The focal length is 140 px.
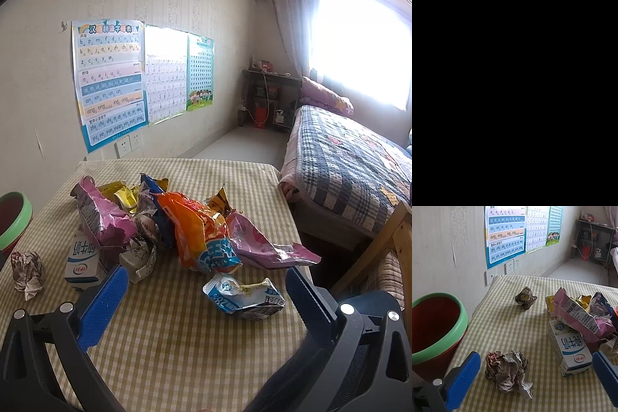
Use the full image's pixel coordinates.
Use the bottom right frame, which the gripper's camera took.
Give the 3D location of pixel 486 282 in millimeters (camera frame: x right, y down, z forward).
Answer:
(-162, -151, 767)

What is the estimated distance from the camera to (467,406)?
0.564 feet

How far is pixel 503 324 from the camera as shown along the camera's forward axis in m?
0.319

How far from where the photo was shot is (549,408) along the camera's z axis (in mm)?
167

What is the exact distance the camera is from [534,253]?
1.100 meters

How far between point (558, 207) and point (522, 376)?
5.116 feet

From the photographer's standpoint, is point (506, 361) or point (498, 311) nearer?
point (506, 361)

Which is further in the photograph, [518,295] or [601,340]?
[518,295]

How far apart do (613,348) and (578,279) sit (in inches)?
59.06

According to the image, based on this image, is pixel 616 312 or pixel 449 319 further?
pixel 449 319

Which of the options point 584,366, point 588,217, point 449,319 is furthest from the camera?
point 588,217

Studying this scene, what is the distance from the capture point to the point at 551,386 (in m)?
0.198

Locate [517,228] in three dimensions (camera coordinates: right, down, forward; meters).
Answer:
(-0.003, -0.524, 0.788)

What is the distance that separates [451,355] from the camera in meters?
0.256

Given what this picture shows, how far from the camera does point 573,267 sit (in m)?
1.789

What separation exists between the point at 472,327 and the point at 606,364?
11.31 inches

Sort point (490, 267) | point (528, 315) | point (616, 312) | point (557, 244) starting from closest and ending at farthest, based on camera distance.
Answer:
1. point (616, 312)
2. point (528, 315)
3. point (490, 267)
4. point (557, 244)

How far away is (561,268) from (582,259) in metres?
0.746

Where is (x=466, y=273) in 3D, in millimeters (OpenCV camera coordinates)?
(-237, -171, 624)

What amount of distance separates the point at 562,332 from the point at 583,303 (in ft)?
0.436

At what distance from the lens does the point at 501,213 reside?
0.621 metres

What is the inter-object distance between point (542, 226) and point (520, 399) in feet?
4.051

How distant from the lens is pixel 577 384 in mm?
195
